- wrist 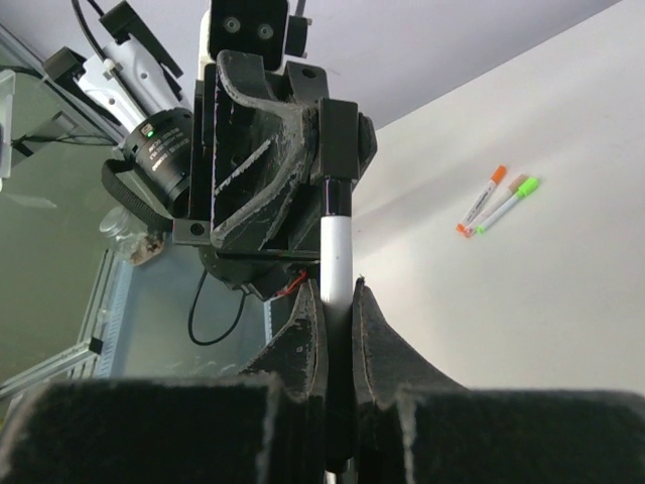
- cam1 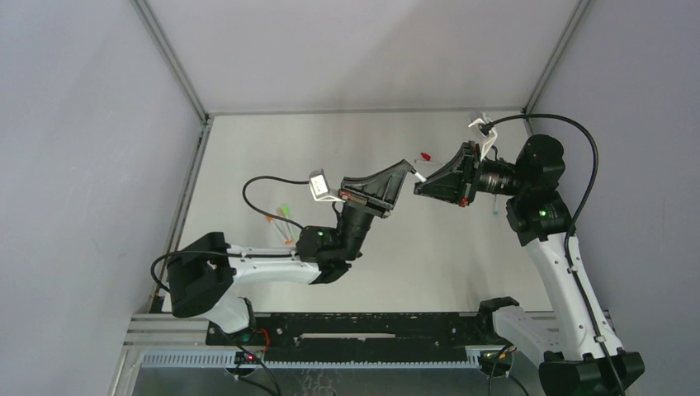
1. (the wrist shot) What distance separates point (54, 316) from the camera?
~1673 millimeters.
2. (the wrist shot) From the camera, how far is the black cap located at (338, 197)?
~123 millimeters.
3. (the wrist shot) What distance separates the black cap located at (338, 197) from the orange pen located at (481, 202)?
~536 millimeters.
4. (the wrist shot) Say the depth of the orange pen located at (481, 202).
~609 millimeters.
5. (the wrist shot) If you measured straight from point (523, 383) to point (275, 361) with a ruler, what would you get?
~445 millimeters.
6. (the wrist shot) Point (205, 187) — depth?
~204 millimeters.
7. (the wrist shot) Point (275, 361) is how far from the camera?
~83 millimeters.
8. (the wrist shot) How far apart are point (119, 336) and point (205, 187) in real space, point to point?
~761 millimeters.
